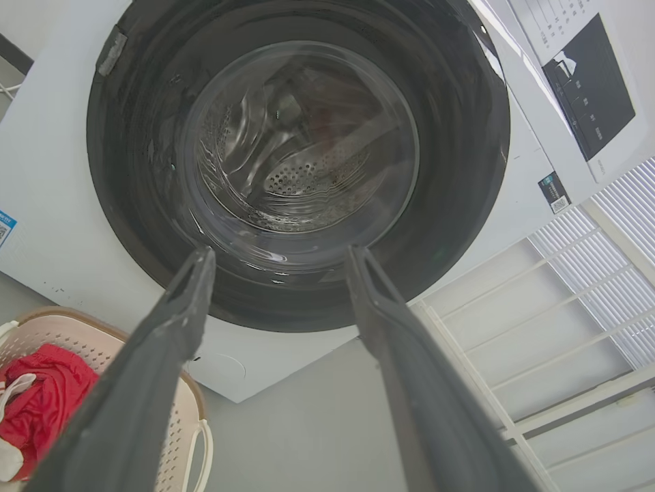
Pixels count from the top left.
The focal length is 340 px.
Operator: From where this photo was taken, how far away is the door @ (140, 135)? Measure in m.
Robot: about 0.367 meters
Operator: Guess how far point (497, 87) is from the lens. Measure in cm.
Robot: about 36.8 centimeters
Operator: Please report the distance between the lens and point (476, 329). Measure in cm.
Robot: about 197.0 centimeters
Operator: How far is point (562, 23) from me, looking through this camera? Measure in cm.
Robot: about 39.3 centimeters
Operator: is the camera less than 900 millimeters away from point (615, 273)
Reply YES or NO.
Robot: NO
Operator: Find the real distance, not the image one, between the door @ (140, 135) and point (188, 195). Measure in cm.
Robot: about 10.9 centimeters
